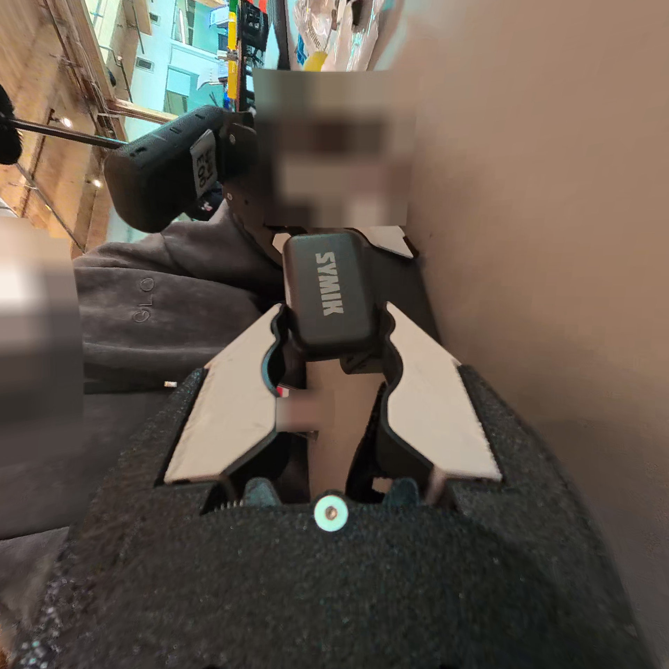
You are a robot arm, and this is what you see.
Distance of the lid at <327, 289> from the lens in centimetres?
14.7cm.
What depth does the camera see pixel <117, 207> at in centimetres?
16.1cm.
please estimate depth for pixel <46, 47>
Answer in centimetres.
390.0cm.
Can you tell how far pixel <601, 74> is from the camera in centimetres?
9.9cm.
